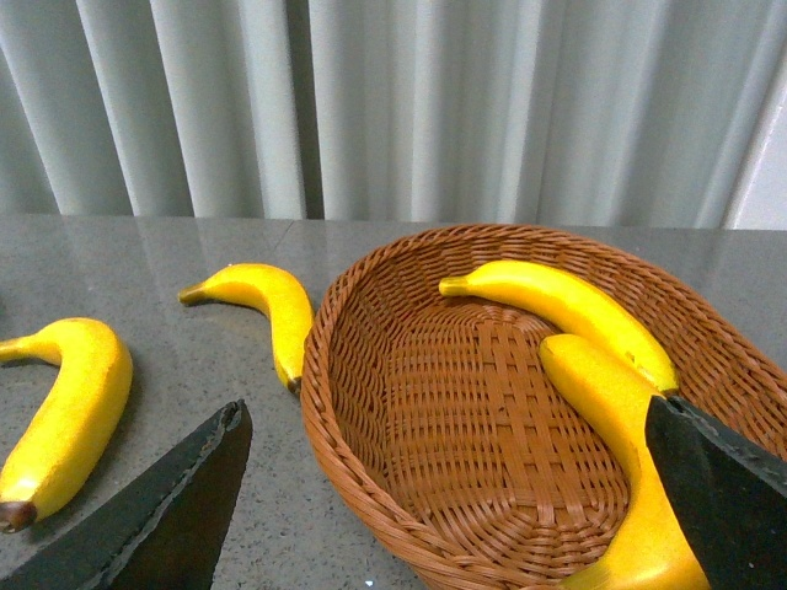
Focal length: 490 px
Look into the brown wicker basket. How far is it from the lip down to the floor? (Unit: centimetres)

5.8

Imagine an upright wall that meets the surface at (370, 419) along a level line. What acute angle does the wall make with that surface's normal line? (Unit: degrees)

46

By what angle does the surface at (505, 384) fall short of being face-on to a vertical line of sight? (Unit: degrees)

0

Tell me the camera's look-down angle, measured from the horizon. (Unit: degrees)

29

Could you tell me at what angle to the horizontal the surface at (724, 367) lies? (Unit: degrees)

70

